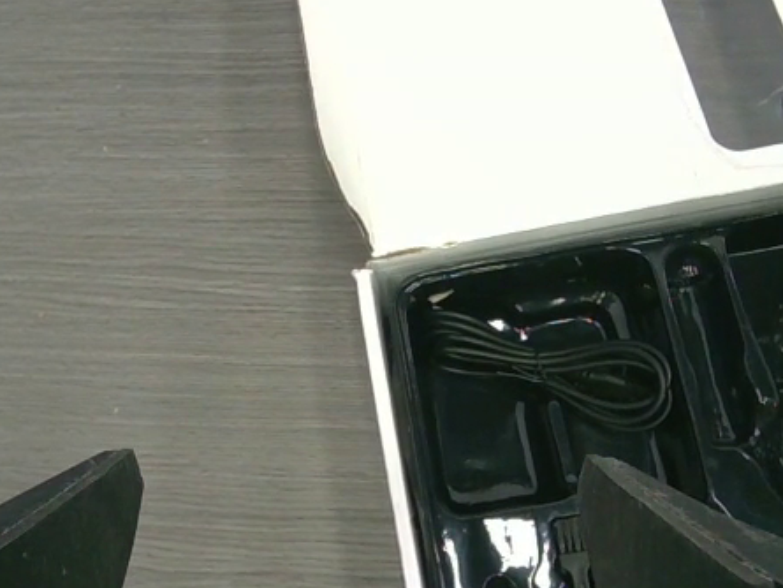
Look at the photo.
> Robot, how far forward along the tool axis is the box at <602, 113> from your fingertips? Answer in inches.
About 7.8in.
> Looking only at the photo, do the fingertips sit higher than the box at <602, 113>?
No.
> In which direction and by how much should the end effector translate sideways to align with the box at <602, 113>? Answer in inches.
Should be 3.8in to the right.
